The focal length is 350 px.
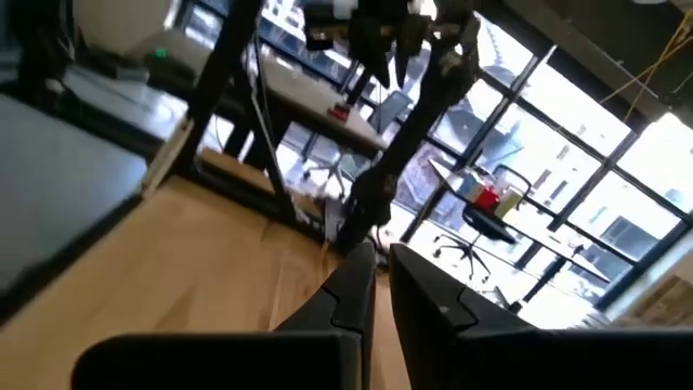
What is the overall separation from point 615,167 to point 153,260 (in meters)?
4.820

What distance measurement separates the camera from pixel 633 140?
12.654 feet

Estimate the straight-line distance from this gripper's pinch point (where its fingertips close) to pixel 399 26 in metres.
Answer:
0.348

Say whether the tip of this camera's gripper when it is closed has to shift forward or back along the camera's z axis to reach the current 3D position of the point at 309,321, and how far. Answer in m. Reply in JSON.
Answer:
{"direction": "back", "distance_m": 0.049}

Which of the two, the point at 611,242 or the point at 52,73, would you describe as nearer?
the point at 52,73

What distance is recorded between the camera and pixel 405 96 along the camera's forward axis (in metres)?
3.271

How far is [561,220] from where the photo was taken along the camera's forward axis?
4.271 meters

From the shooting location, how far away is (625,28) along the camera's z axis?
3316 millimetres

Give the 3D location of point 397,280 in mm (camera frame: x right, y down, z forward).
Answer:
(11, 22, 91)

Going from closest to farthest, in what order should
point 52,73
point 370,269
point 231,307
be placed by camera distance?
1. point 370,269
2. point 231,307
3. point 52,73

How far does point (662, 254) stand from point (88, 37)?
6751 mm

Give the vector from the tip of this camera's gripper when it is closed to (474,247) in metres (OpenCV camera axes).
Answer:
(1.338, 0.564, 3.783)

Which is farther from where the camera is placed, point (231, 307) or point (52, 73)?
point (52, 73)

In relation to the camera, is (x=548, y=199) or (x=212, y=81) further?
(x=548, y=199)

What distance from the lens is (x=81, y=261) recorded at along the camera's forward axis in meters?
0.387

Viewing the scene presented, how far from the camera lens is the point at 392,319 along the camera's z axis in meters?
0.620

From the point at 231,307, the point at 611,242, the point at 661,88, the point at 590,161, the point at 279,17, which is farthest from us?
the point at 611,242

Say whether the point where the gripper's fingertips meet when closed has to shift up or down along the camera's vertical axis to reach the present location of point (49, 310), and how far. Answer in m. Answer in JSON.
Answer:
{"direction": "down", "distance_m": 0.090}

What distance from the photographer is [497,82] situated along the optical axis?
3.679 metres

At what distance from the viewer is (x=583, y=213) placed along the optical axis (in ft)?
13.907

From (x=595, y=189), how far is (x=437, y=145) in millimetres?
1985

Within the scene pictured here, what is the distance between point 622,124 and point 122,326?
4.815m

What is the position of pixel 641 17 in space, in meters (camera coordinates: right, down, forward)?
(2.718, -1.672, 3.282)

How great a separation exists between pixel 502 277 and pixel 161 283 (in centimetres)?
386.4

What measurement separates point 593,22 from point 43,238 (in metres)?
4.256

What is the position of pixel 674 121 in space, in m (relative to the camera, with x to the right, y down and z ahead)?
(3.467, -0.791, 3.759)

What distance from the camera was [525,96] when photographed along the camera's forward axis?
3708 millimetres
